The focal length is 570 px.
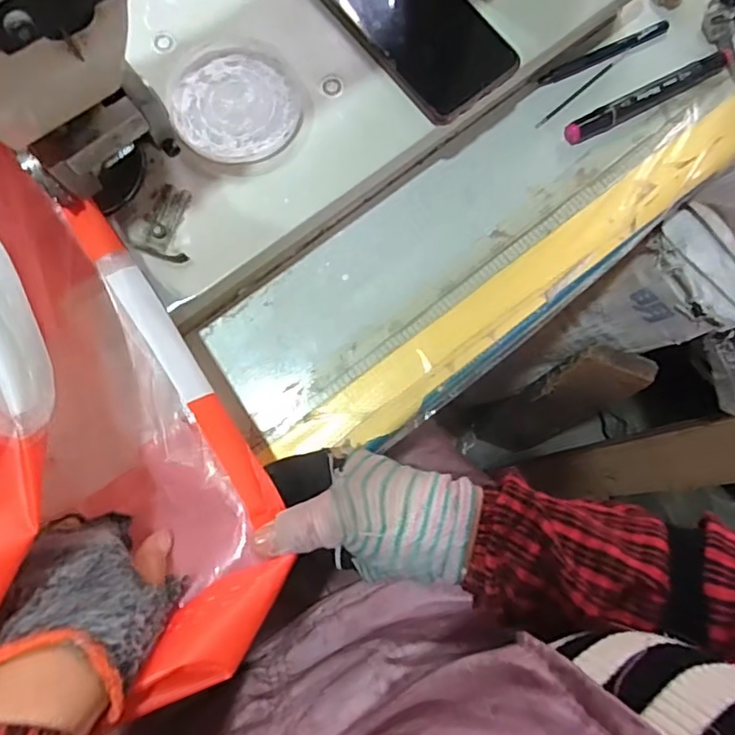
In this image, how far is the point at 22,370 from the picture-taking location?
0.813 ft

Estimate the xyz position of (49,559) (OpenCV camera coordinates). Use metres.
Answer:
(-0.159, 0.095, 0.286)

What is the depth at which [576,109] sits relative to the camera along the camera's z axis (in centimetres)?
44.7

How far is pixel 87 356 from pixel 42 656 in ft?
0.61

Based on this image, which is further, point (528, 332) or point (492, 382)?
point (492, 382)

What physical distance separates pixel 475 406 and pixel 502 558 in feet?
2.39

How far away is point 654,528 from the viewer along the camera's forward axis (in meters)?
0.32

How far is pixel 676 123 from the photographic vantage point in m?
0.45

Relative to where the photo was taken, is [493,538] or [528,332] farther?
[528,332]

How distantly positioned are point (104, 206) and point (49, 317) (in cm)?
8.2

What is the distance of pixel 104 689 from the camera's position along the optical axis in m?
0.25

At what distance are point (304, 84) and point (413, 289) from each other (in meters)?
0.17

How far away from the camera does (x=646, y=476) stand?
74.7 centimetres

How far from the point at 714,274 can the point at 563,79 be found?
0.21 metres

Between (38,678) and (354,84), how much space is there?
385 mm

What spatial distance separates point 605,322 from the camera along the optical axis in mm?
628

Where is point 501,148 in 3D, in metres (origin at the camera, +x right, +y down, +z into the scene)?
(0.108, -0.177, 0.449)

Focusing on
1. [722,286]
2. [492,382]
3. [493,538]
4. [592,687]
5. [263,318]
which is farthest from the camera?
[492,382]

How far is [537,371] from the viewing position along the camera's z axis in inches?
32.36

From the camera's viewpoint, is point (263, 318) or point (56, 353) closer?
point (56, 353)

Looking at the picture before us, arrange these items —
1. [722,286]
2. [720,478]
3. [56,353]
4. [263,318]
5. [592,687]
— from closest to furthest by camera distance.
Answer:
[592,687] < [56,353] < [263,318] < [722,286] < [720,478]

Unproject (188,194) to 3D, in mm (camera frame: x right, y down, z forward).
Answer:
(-121, -117, 377)

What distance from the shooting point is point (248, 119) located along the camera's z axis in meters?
0.38
